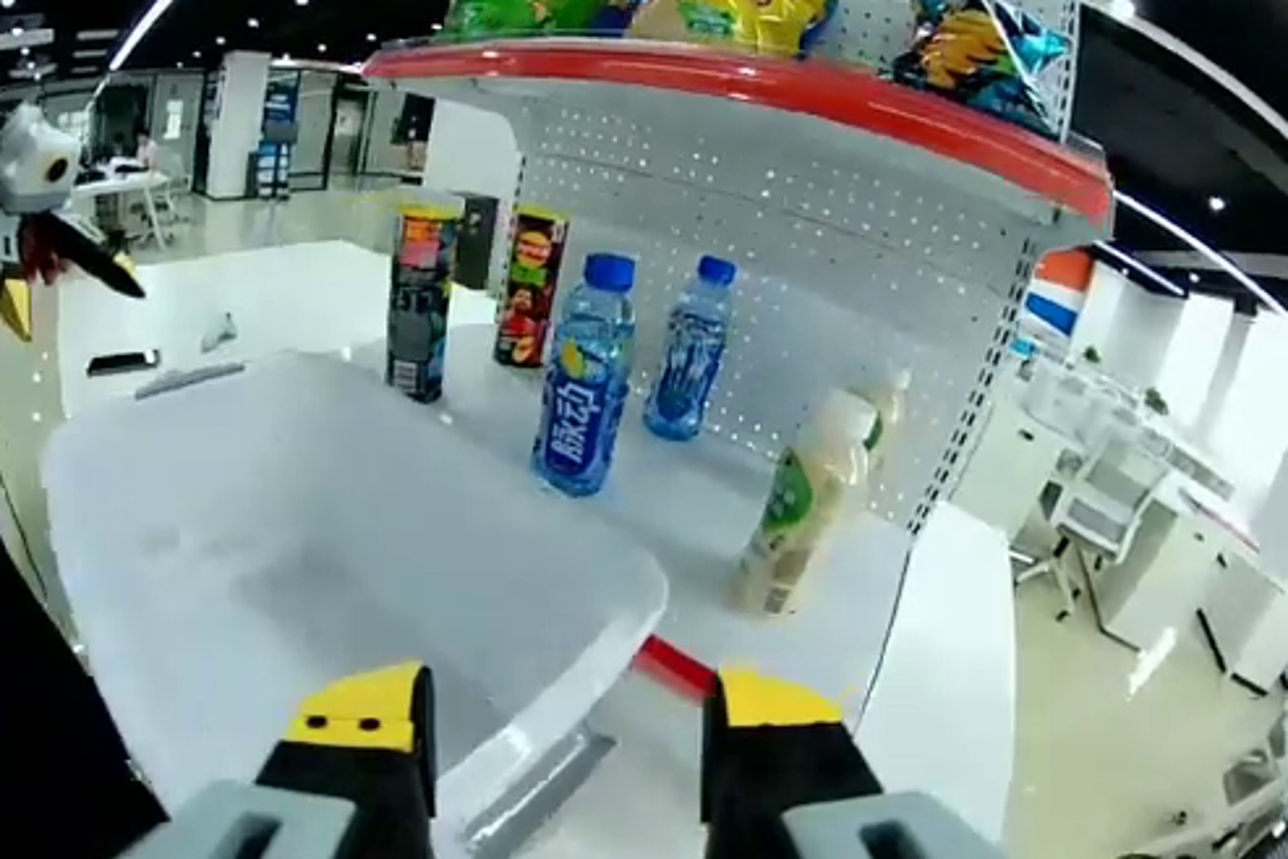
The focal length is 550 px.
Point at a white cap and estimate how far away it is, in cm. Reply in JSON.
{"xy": [847, 416], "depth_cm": 33.9}
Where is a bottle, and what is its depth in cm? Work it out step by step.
Pixel: (696, 332)
Edges: (670, 436), (715, 259)
Apparent span = sqrt((715 - 670)^2 + (436 - 259)^2) = 183 px
Actual span ≈ 20.3 cm
Distance from the camera = focal length * actual span / apparent span = 550 * 20.3 / 183 = 61.0 cm
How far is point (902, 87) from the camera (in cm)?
23.3
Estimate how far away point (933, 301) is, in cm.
48.7
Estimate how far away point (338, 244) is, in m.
1.934
